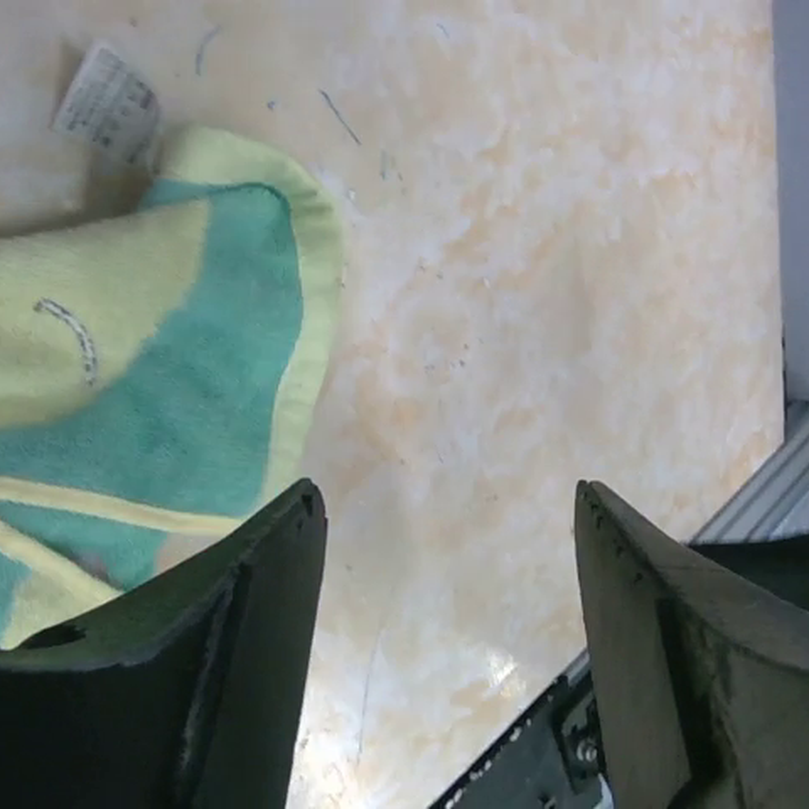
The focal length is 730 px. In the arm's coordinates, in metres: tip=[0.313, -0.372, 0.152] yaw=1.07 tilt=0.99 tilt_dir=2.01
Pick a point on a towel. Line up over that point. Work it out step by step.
Towel: pixel (17, 405)
Where the gripper would land: (222, 432)
Error right in the picture ≈ -0.053 m
Error up in the picture ≈ 0.012 m
Picture right, in the arm's axes = (cos(yaw), sin(yaw)) = (cos(1.07), sin(1.07)) = (0.480, 0.877)
Picture up, in the arm's axes = (-sin(yaw), cos(yaw)) = (-0.877, 0.480)
Move = error right × picture right + error up × picture up = -0.053 × (0.480, 0.877) + 0.012 × (-0.877, 0.480) = (-0.036, -0.041) m
Goal = tip + move = (0.313, -0.372) + (-0.036, -0.041) = (0.277, -0.413) m
Distance to move = √((-0.036)² + (-0.041)²) = 0.055 m
Lined up before moving (within 0.02 m)? 0.055 ≥ 0.02, so no
